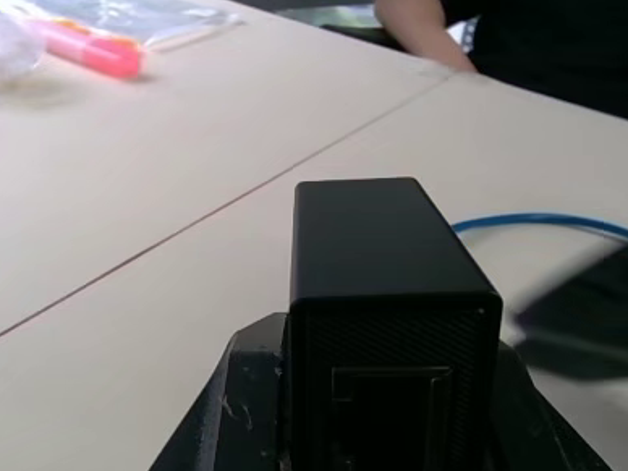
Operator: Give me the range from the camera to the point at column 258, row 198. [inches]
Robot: 12.8 inches
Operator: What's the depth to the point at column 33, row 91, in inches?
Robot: 15.9 inches
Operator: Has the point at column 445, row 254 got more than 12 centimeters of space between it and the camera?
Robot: no
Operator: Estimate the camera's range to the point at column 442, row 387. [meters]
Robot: 0.063 meters
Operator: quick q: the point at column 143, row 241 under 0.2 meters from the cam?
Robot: no
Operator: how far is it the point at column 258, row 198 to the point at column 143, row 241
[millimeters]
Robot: 73 millimeters
